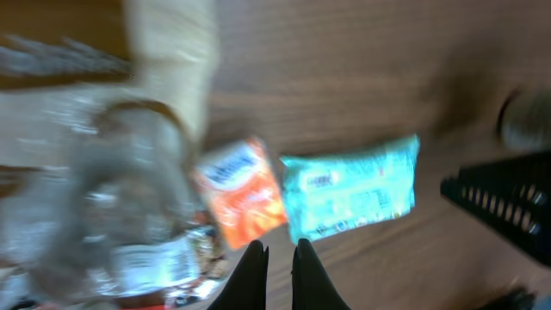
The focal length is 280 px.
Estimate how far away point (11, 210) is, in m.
0.162
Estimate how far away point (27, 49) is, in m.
0.138
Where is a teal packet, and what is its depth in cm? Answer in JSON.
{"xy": [349, 189], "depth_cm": 24.4}
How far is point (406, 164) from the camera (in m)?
0.253
